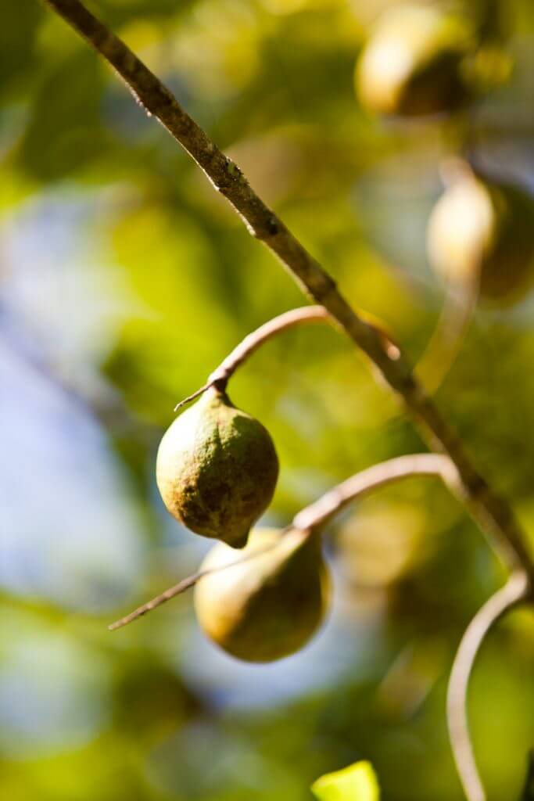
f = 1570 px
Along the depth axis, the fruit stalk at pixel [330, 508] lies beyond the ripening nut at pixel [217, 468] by 7.5 cm.
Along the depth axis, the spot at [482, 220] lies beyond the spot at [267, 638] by 7.2 cm.
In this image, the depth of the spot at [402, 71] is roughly 46.4 cm.
